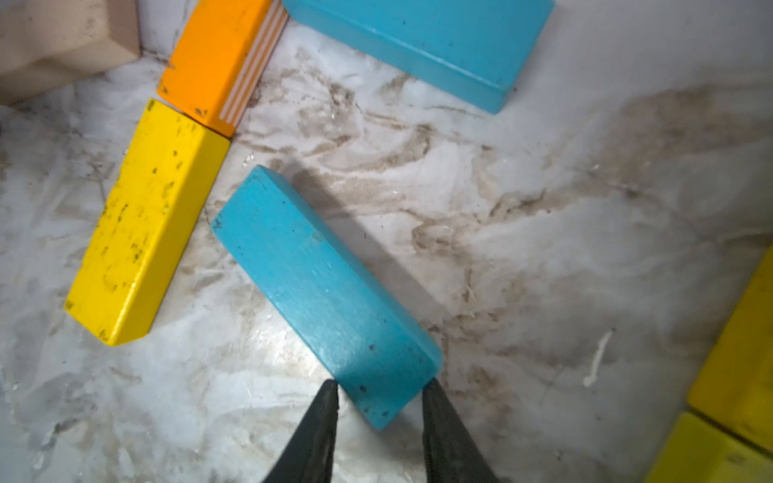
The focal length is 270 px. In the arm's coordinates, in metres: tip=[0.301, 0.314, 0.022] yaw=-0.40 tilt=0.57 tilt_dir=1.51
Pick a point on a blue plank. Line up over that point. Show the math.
Blue plank: at (382, 358)
Where the gripper would land: (382, 394)
Offset right in the image ≈ 0.002 m
Offset up in the image ≈ 0.015 m
Image right, in the arm's axes = (cos(yaw), sin(yaw)) = (cos(-0.40), sin(-0.40)) = (0.921, -0.389)
Image up, in the arm's axes = (-sin(yaw), cos(yaw)) = (0.389, 0.921)
Move = offset right × image right + offset up × image up = 0.002 × (0.921, -0.389) + 0.015 × (0.389, 0.921) = (0.008, 0.013) m
Target = tip + move = (0.301, 0.314) + (0.008, 0.013) = (0.309, 0.327) m
Distance to move = √(0.008² + 0.013²) = 0.015 m
Lined up already (within 0.02 m)? 0.015 < 0.02, so yes
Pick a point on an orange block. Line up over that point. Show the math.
Orange block: at (218, 61)
Where the gripper would land: (382, 394)
Offset right in the image ≈ -0.059 m
Offset up in the image ≈ 0.112 m
Image right, in the arm's axes = (cos(yaw), sin(yaw)) = (cos(-0.40), sin(-0.40)) = (0.921, -0.389)
Image up, in the arm's axes = (-sin(yaw), cos(yaw)) = (0.389, 0.921)
Move = offset right × image right + offset up × image up = -0.059 × (0.921, -0.389) + 0.112 × (0.389, 0.921) = (-0.011, 0.126) m
Target = tip + move = (0.301, 0.314) + (-0.011, 0.126) = (0.290, 0.440) m
Distance to move = √((-0.011)² + 0.126²) = 0.126 m
Lined up already (within 0.02 m)? 0.126 ≥ 0.02, so no
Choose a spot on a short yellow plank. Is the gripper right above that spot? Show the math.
Short yellow plank: at (175, 155)
Where the gripper would land: (382, 394)
Offset right in the image ≈ -0.077 m
Offset up in the image ≈ 0.080 m
Image right, in the arm's axes = (cos(yaw), sin(yaw)) = (cos(-0.40), sin(-0.40)) = (0.921, -0.389)
Image up, in the arm's axes = (-sin(yaw), cos(yaw)) = (0.389, 0.921)
Move = offset right × image right + offset up × image up = -0.077 × (0.921, -0.389) + 0.080 × (0.389, 0.921) = (-0.040, 0.104) m
Target = tip + move = (0.301, 0.314) + (-0.040, 0.104) = (0.261, 0.418) m
Distance to move = √((-0.040)² + 0.104²) = 0.111 m
Lined up (within 0.02 m)? 0.111 ≥ 0.02, so no
